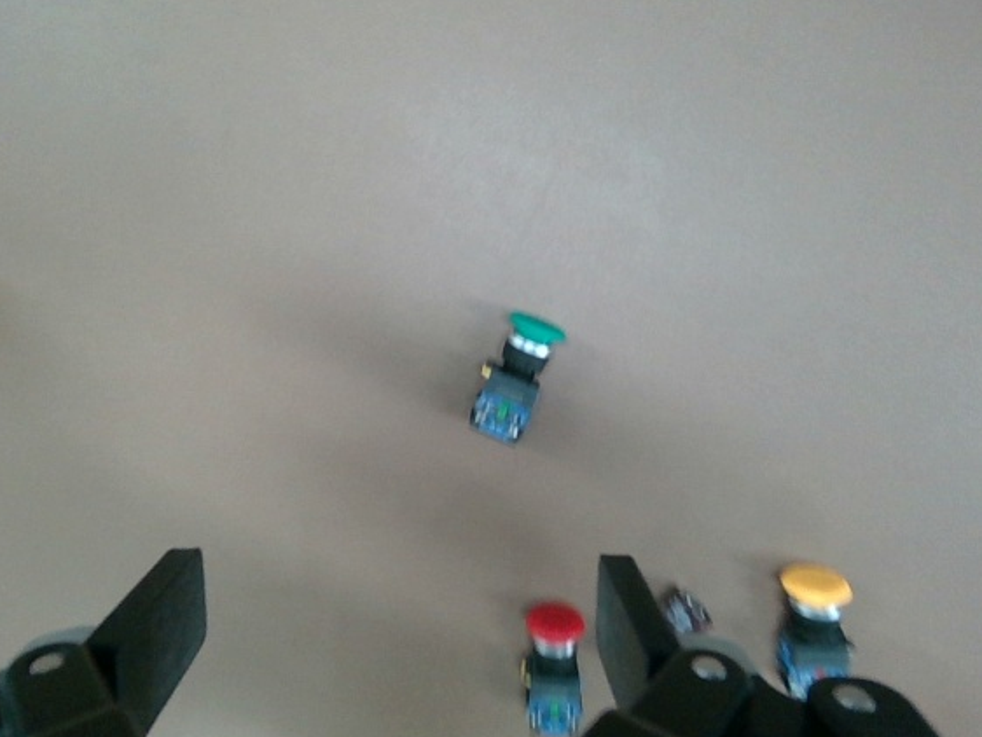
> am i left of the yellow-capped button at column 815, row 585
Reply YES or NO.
YES
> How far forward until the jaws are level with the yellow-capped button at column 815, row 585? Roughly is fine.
24 centimeters
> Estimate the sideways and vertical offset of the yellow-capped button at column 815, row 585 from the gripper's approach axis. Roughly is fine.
right by 24 centimeters, then down by 13 centimeters
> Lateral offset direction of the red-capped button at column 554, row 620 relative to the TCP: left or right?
right
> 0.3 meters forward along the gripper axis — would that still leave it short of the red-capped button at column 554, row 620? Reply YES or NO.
NO
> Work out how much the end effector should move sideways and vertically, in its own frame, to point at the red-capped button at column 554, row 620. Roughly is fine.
right by 8 centimeters, then down by 16 centimeters
